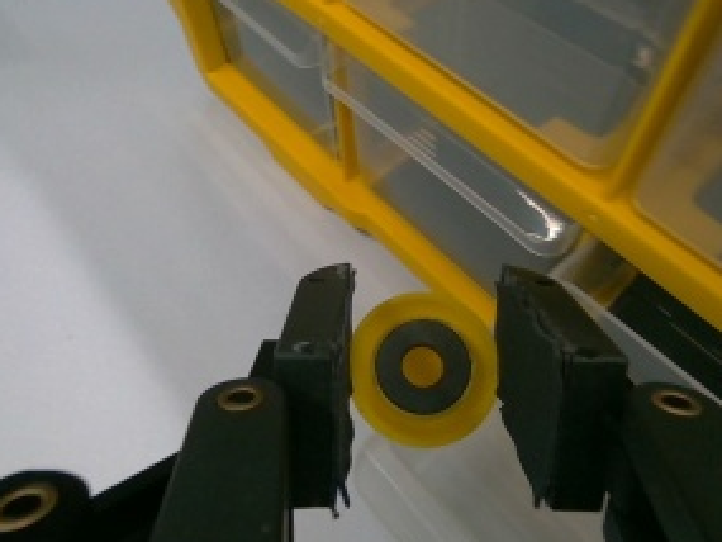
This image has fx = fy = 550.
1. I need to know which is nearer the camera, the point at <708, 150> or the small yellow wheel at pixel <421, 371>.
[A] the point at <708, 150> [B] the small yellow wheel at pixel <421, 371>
[B]
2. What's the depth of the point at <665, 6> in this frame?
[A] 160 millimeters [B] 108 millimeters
[B]
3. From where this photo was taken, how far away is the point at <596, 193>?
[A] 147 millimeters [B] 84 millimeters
[A]
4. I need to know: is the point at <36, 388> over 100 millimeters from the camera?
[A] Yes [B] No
[A]
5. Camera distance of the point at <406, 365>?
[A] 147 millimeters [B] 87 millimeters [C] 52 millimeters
[B]
